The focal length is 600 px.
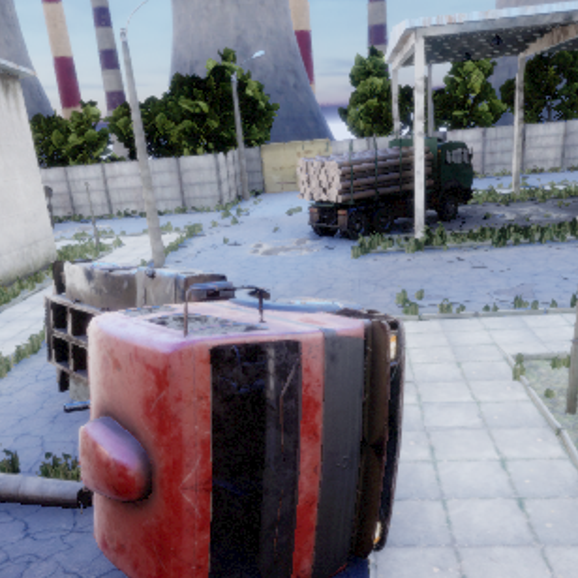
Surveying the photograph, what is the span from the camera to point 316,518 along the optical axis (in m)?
6.17

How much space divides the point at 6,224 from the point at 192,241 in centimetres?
935

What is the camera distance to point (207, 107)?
4537 cm

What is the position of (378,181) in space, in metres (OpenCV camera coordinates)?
(3.93, -4.61, 27.10)

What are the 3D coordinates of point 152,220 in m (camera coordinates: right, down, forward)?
(-5.61, -2.70, 25.20)

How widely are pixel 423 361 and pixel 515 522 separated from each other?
225 inches

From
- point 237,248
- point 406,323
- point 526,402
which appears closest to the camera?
point 526,402

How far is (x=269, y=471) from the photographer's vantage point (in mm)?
6231

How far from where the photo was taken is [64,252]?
30037 millimetres

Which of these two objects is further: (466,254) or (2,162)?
(2,162)

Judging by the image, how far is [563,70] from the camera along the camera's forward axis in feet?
162

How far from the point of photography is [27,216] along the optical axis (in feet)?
84.8

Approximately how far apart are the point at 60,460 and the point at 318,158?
2141 centimetres

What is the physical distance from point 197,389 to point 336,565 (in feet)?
9.19

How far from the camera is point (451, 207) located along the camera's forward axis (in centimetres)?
3036

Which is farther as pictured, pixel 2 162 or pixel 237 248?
pixel 237 248

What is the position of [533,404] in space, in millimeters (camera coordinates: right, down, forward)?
(4386, 2101, 10599)

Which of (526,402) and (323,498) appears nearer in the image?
(323,498)

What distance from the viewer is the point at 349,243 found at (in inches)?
1065

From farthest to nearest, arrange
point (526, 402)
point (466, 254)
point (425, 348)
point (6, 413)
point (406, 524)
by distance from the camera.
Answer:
point (466, 254) > point (425, 348) > point (6, 413) > point (526, 402) > point (406, 524)

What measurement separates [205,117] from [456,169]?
21143 millimetres

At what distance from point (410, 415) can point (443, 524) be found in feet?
10.3

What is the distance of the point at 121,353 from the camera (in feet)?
19.3
